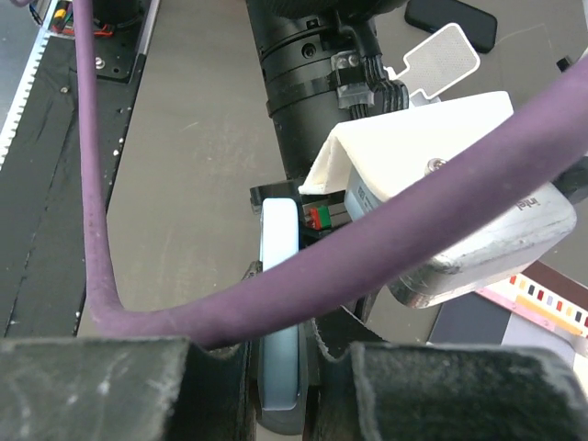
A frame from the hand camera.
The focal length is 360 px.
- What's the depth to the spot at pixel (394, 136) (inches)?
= 3.5
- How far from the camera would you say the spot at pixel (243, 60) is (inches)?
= 19.3
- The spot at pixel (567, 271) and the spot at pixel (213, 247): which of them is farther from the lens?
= spot at pixel (567, 271)
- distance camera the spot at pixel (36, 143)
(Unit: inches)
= 15.9
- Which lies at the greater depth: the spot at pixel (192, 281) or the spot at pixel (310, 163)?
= spot at pixel (192, 281)
